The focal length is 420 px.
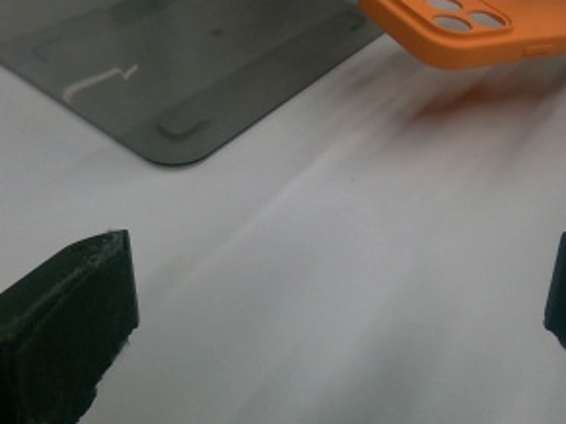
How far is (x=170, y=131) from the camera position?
0.22m

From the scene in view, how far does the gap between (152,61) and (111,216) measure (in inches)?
4.82

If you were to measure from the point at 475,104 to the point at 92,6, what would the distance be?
0.885 ft

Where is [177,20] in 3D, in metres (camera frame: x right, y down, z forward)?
(-0.073, -0.134, 0.299)

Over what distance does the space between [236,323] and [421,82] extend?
19.8 cm

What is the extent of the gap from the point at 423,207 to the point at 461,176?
34mm

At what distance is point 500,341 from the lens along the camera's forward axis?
157 millimetres

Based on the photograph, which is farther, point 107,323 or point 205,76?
point 205,76

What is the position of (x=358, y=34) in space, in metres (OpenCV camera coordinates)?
(0.055, -0.128, 0.302)

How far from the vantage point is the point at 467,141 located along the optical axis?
23.3 cm

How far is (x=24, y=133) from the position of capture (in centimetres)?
21.7

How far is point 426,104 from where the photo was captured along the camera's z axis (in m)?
0.25

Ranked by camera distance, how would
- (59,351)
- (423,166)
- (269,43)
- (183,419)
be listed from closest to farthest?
(59,351)
(183,419)
(423,166)
(269,43)

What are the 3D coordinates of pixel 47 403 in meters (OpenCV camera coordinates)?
(-0.034, 0.028, 0.062)

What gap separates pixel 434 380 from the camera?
14.6 cm

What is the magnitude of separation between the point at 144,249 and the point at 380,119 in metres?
0.15

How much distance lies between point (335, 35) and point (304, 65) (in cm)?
4.7

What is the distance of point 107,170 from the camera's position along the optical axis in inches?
8.01

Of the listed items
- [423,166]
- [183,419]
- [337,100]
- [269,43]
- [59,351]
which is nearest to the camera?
[59,351]

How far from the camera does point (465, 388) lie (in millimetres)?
145

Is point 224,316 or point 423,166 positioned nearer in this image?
point 224,316

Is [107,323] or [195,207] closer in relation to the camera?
[107,323]

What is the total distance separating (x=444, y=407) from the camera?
0.460ft
